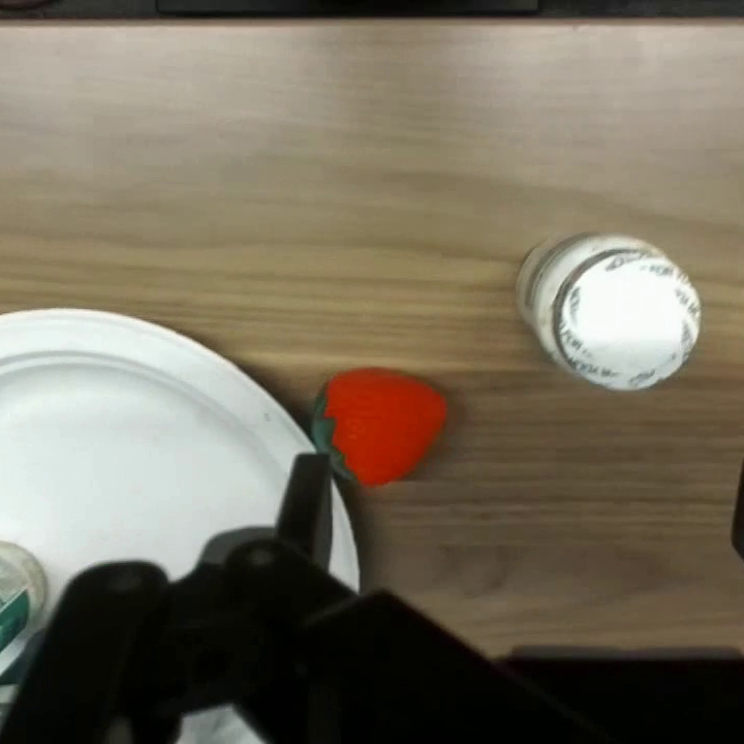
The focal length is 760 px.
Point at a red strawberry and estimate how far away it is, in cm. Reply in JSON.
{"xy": [378, 416], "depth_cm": 26.7}
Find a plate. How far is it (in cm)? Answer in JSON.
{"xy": [66, 435], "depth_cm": 31.6}
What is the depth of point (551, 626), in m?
0.330
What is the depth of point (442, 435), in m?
0.313
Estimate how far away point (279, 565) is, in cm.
11.3
